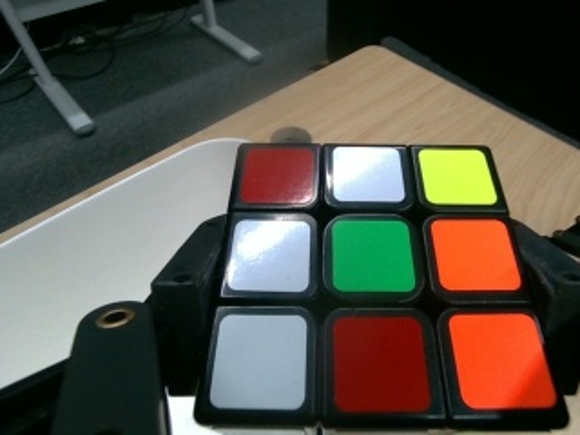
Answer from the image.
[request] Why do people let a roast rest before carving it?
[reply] Resting helps the meat hold on to its juices when it is cut.
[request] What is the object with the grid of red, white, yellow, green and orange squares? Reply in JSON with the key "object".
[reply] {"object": "Rubik's cube"}
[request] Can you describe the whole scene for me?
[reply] A colourful puzzle cube is held between black gripper parts above a light wooden table. A smooth white surface lies on the left, and beyond the table there is a dark grey carpet with white furniture legs and some cables.
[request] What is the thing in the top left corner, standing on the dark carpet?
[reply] White furniture legs with feet
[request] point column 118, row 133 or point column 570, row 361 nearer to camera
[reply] point column 570, row 361
